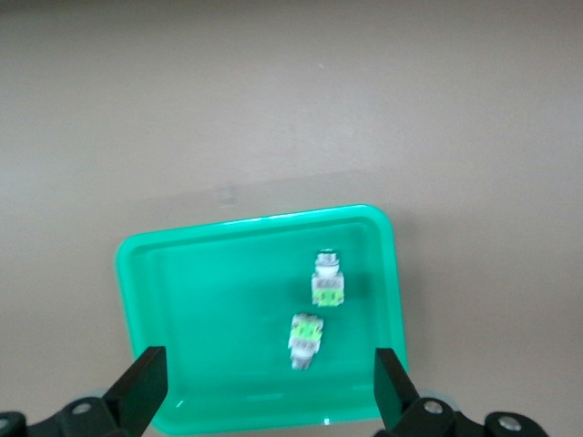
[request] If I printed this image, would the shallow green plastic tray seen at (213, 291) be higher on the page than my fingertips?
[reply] yes
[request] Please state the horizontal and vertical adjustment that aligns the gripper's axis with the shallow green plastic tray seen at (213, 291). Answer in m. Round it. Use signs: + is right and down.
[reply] (-0.10, 0.05)
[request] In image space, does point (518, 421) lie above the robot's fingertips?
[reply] no
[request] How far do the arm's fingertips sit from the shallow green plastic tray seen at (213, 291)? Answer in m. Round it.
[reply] 0.31
